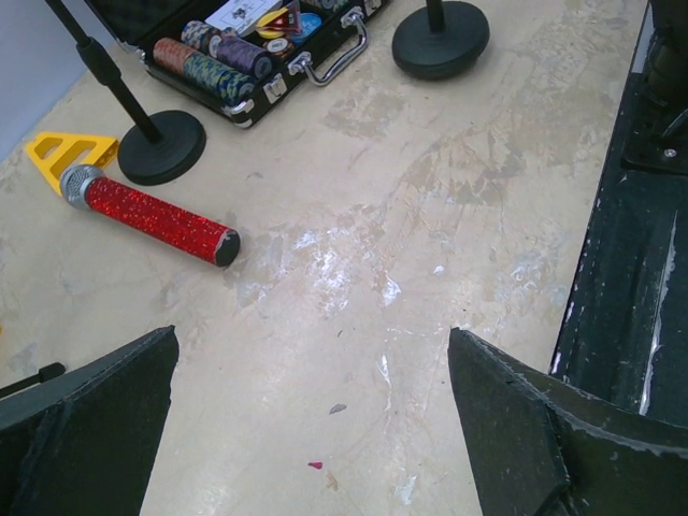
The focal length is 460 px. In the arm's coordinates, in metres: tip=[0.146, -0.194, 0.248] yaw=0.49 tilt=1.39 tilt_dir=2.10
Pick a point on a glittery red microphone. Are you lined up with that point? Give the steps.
Glittery red microphone: at (188, 231)
Going straight down, the gripper lands at: (390, 454)
Error right in the image ≈ -0.178 m
Error up in the image ≈ 0.202 m
Image right, in the arm's axes = (cos(yaw), sin(yaw)) = (cos(0.49), sin(0.49)) = (0.882, 0.471)
Image up, in the arm's axes = (-sin(yaw), cos(yaw)) = (-0.471, 0.882)
Move = error right × image right + error up × image up = -0.178 × (0.882, 0.471) + 0.202 × (-0.471, 0.882) = (-0.252, 0.094) m
Target = tip + move = (0.146, -0.194) + (-0.252, 0.094) = (-0.106, -0.100) m
Length of the move = √((-0.252)² + 0.094²) = 0.269 m
Lined up (within 0.02 m)? 0.269 ≥ 0.02, so no
